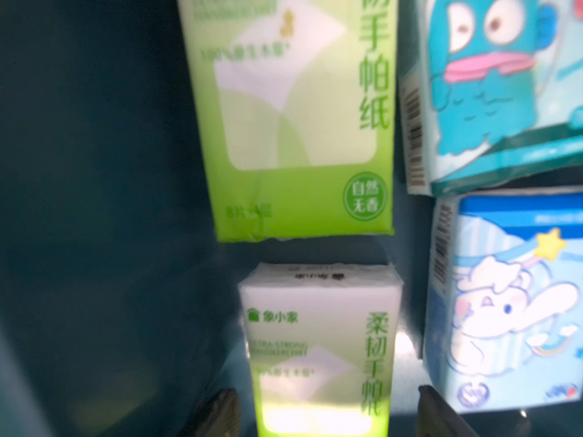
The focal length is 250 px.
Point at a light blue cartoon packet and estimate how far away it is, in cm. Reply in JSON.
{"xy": [510, 70], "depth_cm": 6.1}
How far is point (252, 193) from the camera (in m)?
0.071
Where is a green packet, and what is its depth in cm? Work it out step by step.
Pixel: (293, 63)
Endpoints: (197, 120), (394, 120)
Size in the image = 394 - 197 = 197 px
Actual size ≈ 5.1 cm
Distance from the camera = focal length × actual size / size in the image = 250 × 5.1 / 197 = 6.5 cm
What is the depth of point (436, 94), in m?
0.064
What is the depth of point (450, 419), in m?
0.073
